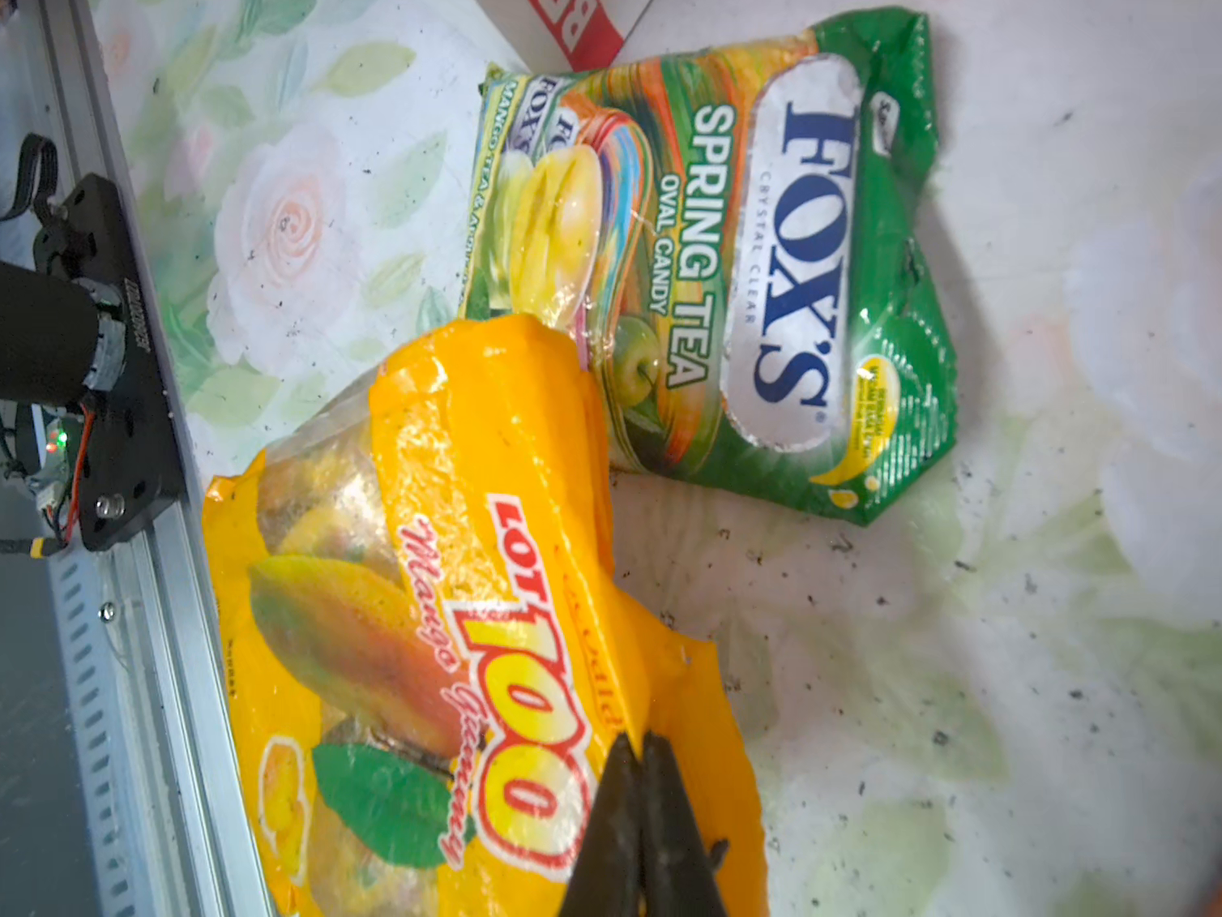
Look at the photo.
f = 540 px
Q: Which way would a fan aimed from the large green snack packet near (x=694, y=202) at the yellow packet near (x=446, y=662) push the air, right or left as seen by the camera?
A: left
Q: Going straight to the yellow packet near (x=446, y=662) from the large green snack packet near (x=694, y=202), does the wrist move toward the image's left or right side?
A: left
